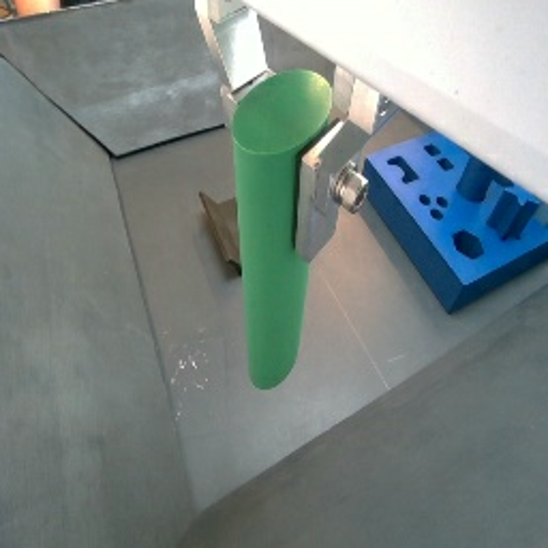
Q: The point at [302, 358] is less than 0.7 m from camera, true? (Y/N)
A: Y
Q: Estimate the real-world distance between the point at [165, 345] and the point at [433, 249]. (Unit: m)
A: 0.381
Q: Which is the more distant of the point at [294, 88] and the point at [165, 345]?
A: point at [165, 345]
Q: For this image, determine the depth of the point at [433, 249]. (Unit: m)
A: 0.469
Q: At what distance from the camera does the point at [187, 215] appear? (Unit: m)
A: 0.556
